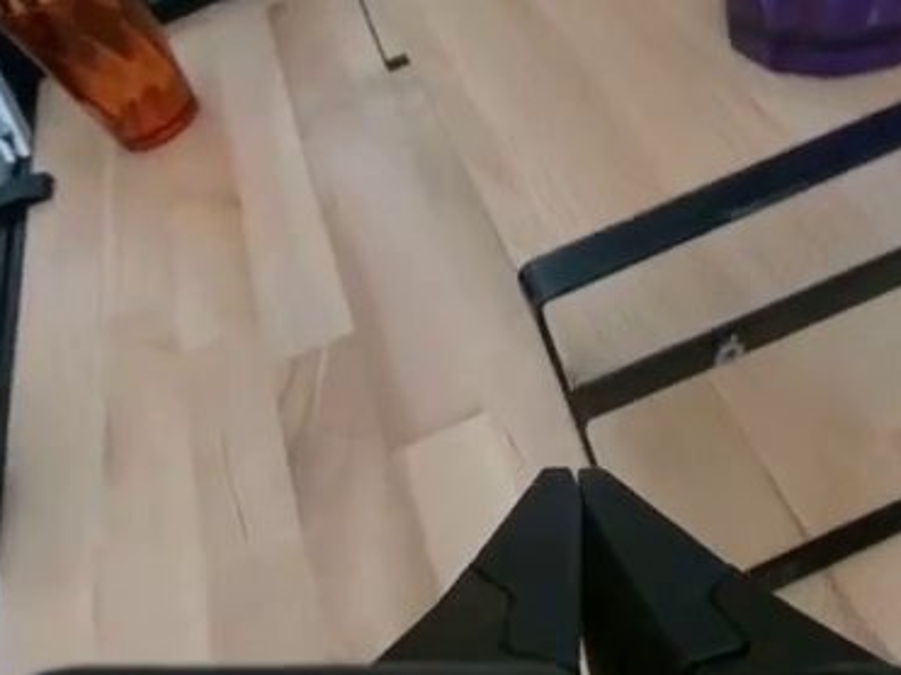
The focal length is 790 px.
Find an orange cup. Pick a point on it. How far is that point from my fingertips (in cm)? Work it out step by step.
Where the fingertips would meet: at (594, 497), depth ~ 10.9 cm
Orange cup: at (66, 6), depth ~ 47.0 cm
Forward = object depth - fingertip depth = 47.0 - 10.9 = 36.1 cm
Right of the fingertips ~ -28.3 cm
Down from the fingertips ~ -23.4 cm
Straight-line distance = sqrt(forward**2 + right**2 + down**2) = sqrt(36.1**2 + (-28.3)**2 + (-23.4)**2) = 51.5 cm
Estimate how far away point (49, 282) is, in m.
0.488
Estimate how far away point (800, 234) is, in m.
0.180
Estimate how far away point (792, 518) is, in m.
0.293
